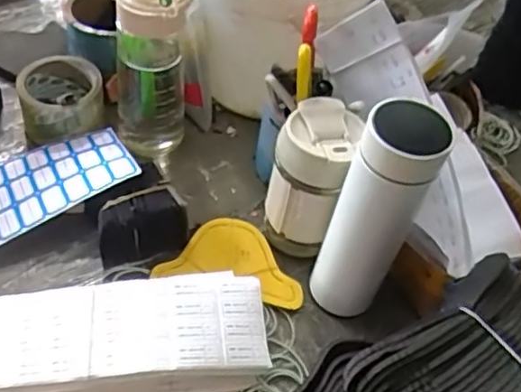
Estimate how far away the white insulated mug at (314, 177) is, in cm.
60.1
